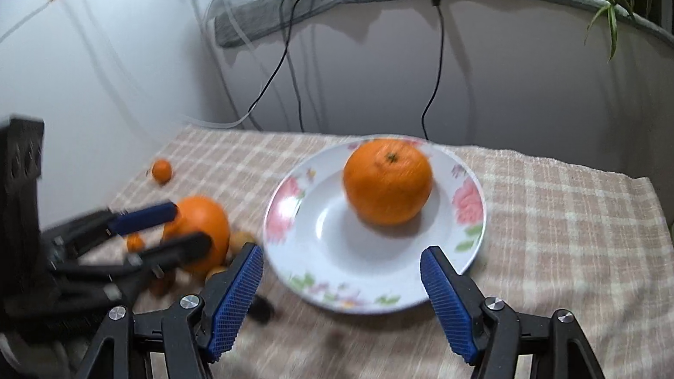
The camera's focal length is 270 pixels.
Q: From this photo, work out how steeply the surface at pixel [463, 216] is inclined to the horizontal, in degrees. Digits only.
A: 34
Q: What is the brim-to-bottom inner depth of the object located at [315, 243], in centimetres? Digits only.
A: 2.9
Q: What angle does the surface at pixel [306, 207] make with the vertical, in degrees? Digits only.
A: 54
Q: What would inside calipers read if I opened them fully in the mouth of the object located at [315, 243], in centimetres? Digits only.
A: 16.6
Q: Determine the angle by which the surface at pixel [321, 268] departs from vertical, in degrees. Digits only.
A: 52
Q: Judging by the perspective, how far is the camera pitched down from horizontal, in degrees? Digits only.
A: 43
